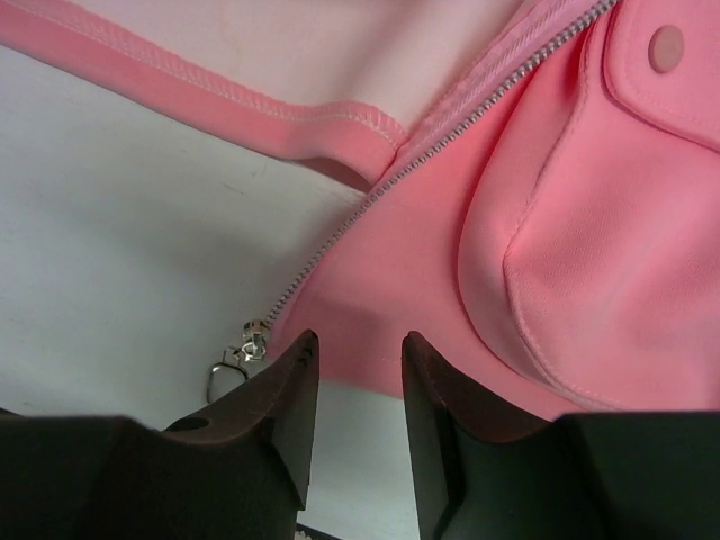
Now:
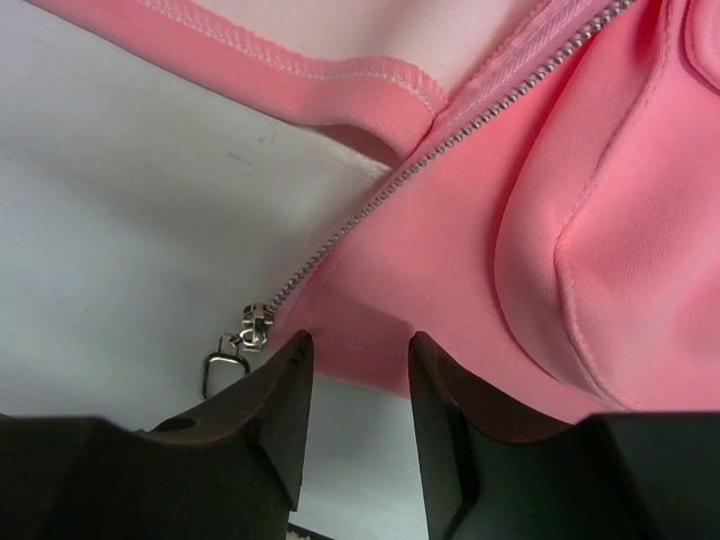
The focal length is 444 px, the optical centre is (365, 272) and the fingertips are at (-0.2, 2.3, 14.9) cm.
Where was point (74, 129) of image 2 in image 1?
[97, 172]
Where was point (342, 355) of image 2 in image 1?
[336, 358]
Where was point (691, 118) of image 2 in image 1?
[617, 141]
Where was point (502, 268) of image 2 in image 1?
[464, 274]
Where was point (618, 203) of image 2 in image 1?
[557, 215]
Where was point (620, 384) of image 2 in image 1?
[566, 371]
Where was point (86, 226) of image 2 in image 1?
[105, 252]
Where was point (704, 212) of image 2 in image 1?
[634, 220]
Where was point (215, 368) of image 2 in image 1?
[218, 376]
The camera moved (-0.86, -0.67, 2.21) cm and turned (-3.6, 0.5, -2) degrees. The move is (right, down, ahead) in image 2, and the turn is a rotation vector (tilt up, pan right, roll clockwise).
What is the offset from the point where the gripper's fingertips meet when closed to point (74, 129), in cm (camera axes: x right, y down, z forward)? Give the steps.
Same point in image 1: (97, 172)
Lens distortion: small
Without the rotation = (97, 172) rotated by (3.6, -0.5, 2) degrees = (91, 132)
Shift in x = 91 - 74 = 17 px
Pixels from centre = 91 - 365 = -274 px
Depth = (focal length × move right - pixels from centre × move ahead) / shift = (444 × (-0.86) - (-274) × 2.21) / 17 = (-381.84 - (-605.54)) / 17 = 223.7 / 17 = 13.2 cm
Right of the camera ≈ -8.8 cm
Down from the camera ≈ -4.3 cm
Offset = (right, down, depth) - fingertips = (-8.8, -4.3, 13.2) - (-0.2, 2.3, 14.9) = (-8.6, -6.6, -1.7) cm
Would the fingertips close on that exact spot? no
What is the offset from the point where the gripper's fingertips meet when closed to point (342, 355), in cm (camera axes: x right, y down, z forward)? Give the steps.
Same point in image 1: (336, 358)
Lens distortion: small
Without the rotation = (336, 358) rotated by (3.6, -0.5, 2) degrees = (330, 328)
Shift in y = 328 - 355 = -27 px
Pixels from centre = 328 - 272 = 56 px
Depth = (focal length × move down - pixels from centre × move ahead) / shift = (444 × (-0.67) - 56 × 2.21) / (-27) = (-297.48 - 123.76) / (-27) = -421.24 / (-27) = 15.6 cm
Right of the camera = (x - centre x) × depth / focal length = (342 - 365) × 15.6 / 444 = -0.8 cm
Down from the camera = (y - centre y) × depth / focal length = (355 - 272) × 15.6 / 444 = 2.9 cm
Offset = (right, down, depth) - fingertips = (-0.8, 2.9, 15.6) - (-0.2, 2.3, 14.9) = (-0.6, 0.6, 0.7) cm
Would the fingertips close on that exact spot? yes
